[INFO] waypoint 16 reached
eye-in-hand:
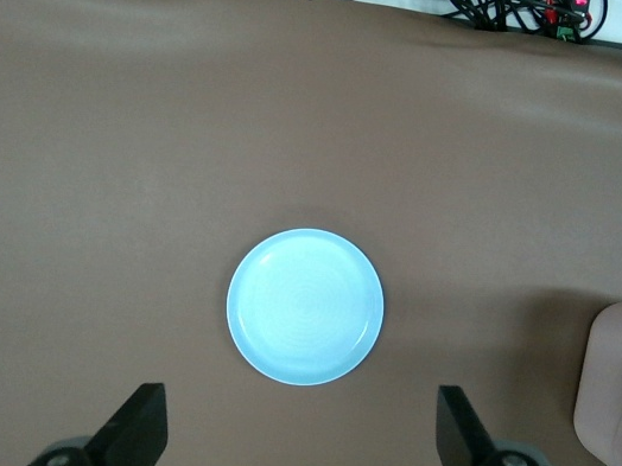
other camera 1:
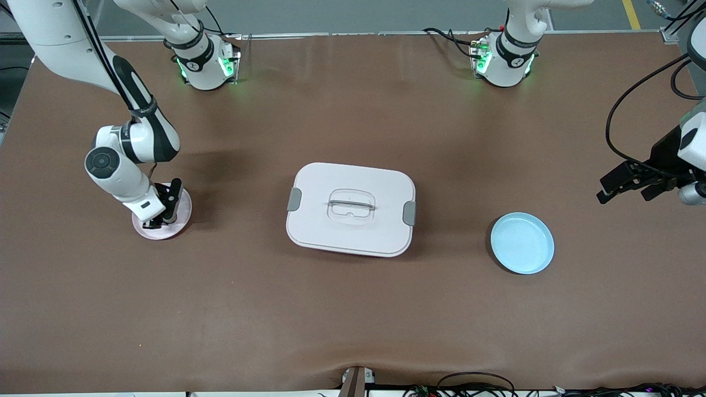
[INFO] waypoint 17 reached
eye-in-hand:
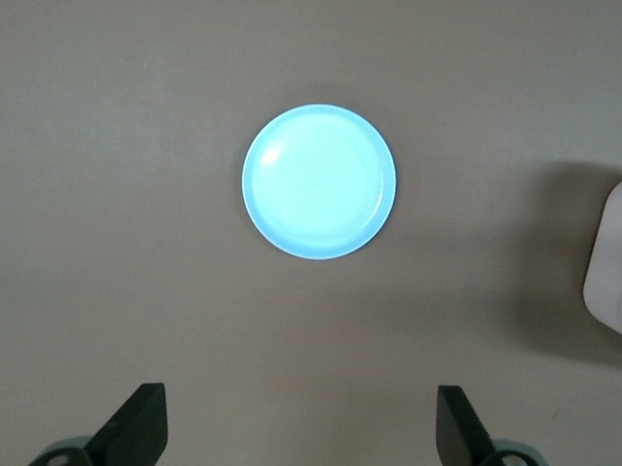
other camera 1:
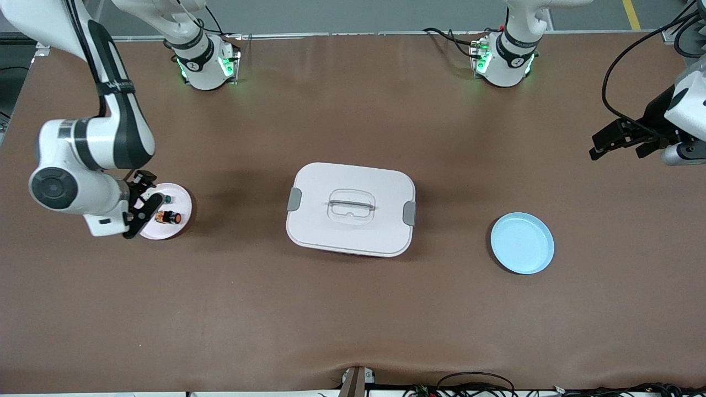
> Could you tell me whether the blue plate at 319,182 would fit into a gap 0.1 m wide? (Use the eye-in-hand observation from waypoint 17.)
Nope.
